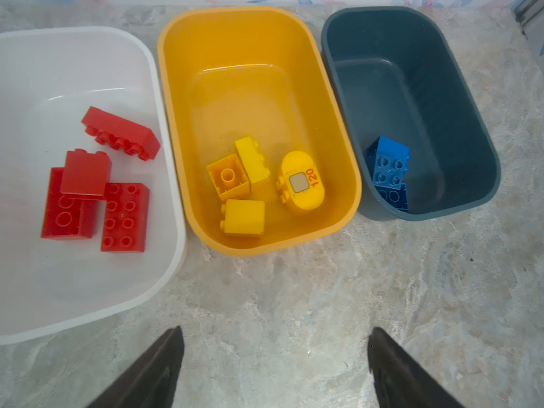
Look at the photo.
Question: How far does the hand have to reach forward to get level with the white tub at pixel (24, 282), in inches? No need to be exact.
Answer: 4 in

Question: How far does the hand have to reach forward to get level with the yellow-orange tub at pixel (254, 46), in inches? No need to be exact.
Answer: 11 in

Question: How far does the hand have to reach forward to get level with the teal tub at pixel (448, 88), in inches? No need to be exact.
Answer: 10 in

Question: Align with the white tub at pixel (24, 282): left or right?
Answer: left

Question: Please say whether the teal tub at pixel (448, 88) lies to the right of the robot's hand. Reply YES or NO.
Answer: YES

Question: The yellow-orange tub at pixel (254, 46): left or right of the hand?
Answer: left

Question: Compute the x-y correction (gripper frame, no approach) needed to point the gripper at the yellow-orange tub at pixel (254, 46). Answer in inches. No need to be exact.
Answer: left: 1 in / up: 5 in

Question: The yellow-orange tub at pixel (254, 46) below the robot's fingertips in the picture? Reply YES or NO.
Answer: NO

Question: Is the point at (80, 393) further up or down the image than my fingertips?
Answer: down

